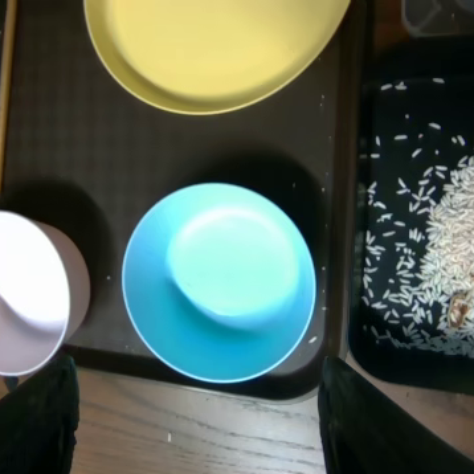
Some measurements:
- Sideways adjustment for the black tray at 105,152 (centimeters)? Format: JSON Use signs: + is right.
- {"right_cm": -6.9}
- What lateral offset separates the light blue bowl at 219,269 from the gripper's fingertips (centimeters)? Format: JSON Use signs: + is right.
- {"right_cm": 1.7}
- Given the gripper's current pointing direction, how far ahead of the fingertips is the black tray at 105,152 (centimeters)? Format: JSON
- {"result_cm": 25.3}
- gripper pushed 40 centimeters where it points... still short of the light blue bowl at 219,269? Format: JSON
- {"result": false}
